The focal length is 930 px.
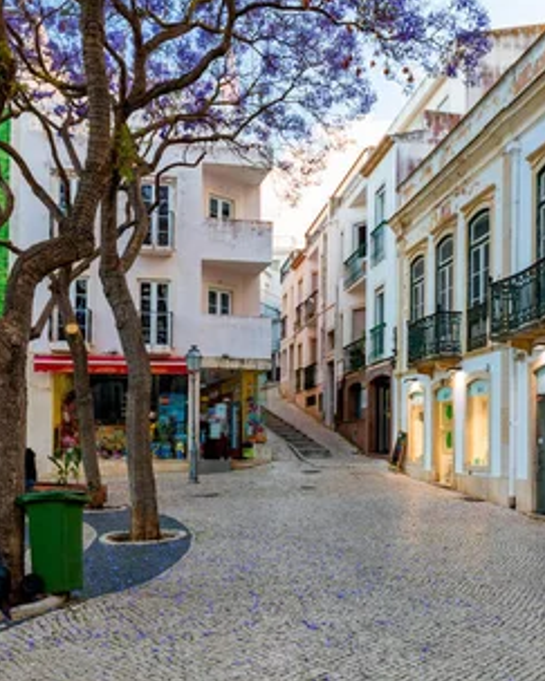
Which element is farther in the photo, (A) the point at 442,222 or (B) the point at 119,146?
(A) the point at 442,222

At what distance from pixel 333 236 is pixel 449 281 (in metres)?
18.7

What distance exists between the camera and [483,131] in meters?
17.8

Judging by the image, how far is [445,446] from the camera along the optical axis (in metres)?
21.7

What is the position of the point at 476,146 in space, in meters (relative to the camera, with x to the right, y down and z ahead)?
(4.17, -3.96, 18.54)

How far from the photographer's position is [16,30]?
13988 mm

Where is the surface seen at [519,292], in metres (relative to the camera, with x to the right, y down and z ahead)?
(4.20, -0.82, 15.58)

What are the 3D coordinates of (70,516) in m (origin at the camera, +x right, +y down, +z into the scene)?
(-1.69, 1.47, 8.28)

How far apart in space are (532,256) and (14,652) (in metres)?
11.6

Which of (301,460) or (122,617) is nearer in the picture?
(122,617)

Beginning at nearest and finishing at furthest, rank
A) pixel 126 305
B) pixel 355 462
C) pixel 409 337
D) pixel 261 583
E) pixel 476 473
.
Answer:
1. pixel 261 583
2. pixel 126 305
3. pixel 476 473
4. pixel 409 337
5. pixel 355 462

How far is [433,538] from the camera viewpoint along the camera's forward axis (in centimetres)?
1238

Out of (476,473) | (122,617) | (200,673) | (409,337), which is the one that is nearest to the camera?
(200,673)

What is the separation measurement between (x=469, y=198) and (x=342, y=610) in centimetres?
1311

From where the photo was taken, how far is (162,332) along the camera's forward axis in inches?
1011

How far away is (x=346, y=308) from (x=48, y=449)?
14935 millimetres

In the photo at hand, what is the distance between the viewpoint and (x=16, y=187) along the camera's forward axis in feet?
81.0

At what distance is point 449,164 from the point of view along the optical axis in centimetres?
2030

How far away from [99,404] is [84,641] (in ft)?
62.8

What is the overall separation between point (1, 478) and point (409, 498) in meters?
11.3

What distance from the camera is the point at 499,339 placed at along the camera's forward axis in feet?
53.7

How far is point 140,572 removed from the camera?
9.88 m

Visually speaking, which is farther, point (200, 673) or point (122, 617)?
point (122, 617)
